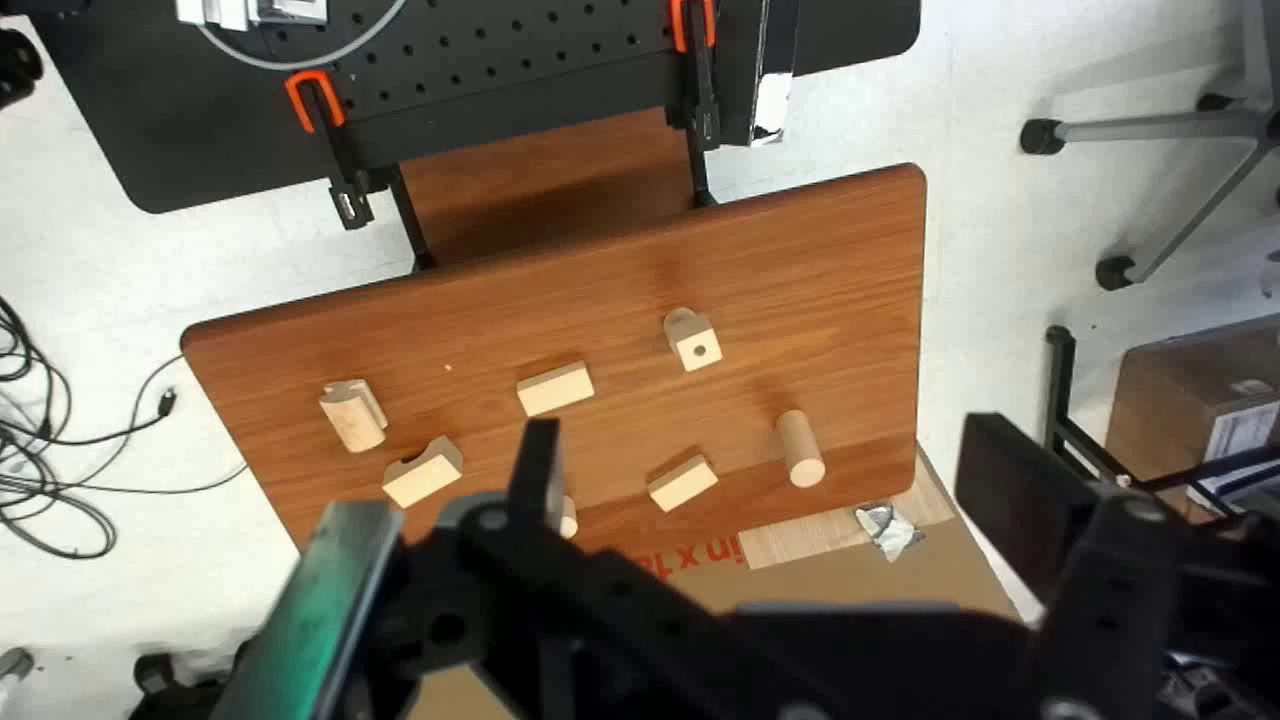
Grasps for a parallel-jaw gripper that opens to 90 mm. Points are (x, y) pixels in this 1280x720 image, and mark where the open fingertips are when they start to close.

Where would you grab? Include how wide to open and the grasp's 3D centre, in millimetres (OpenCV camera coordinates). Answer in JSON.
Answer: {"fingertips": [[770, 448], [824, 444]], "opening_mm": 51, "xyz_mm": [143, 77, 672]}

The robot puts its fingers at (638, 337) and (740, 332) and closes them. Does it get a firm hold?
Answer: Yes

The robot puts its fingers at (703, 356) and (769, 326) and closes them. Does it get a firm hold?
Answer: No

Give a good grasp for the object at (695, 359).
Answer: [[658, 345], [722, 321]]

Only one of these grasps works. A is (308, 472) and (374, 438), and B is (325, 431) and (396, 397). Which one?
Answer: B

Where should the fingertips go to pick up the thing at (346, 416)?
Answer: [[336, 369], [373, 451]]

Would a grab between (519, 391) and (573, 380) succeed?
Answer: No

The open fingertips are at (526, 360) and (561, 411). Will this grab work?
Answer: Yes

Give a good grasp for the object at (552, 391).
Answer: [[535, 364], [557, 406]]

